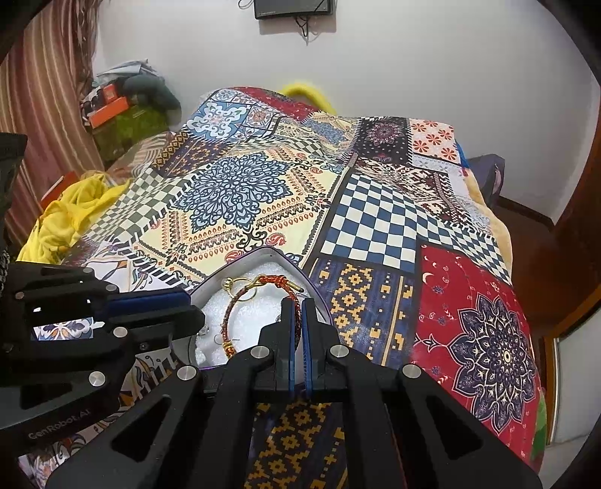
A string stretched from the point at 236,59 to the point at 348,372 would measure 152.5 cm.
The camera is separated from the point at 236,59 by 100.1 cm.
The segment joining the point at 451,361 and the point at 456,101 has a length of 136.1 cm.
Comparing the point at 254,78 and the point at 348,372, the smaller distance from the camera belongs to the point at 348,372.
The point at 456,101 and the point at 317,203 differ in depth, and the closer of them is the point at 317,203.
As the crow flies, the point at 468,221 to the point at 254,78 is 134.9 cm.
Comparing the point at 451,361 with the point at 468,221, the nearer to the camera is the point at 451,361.
